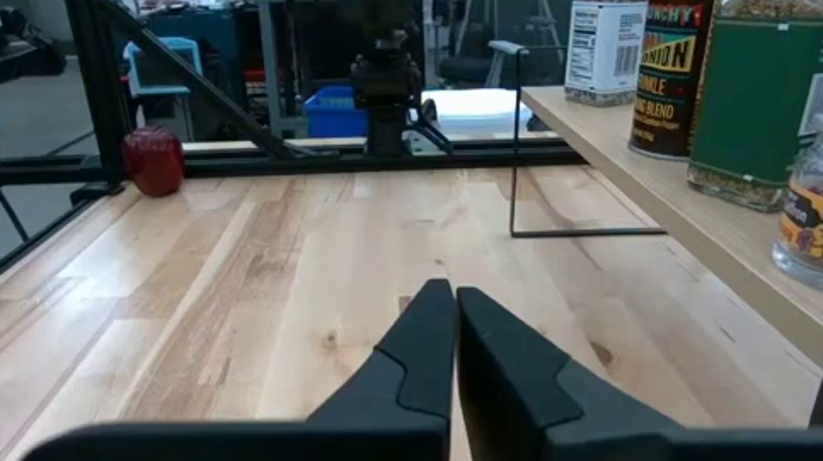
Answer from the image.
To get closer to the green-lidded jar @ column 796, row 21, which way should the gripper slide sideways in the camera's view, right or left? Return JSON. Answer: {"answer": "right"}
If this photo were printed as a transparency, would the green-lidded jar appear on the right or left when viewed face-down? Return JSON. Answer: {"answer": "left"}
